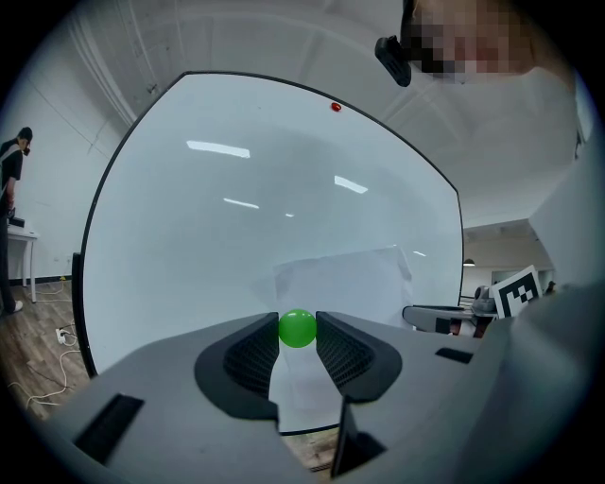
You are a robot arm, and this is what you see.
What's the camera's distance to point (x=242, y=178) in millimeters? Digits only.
216
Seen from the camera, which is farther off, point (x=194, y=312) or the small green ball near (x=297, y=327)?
point (x=194, y=312)
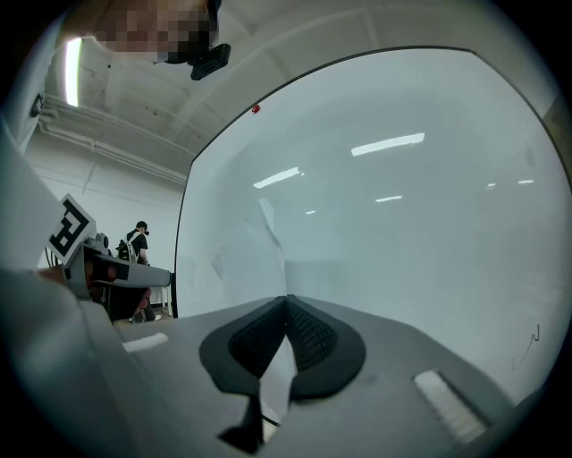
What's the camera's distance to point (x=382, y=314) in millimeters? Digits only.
125
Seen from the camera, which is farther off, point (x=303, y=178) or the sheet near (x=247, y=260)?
sheet near (x=247, y=260)
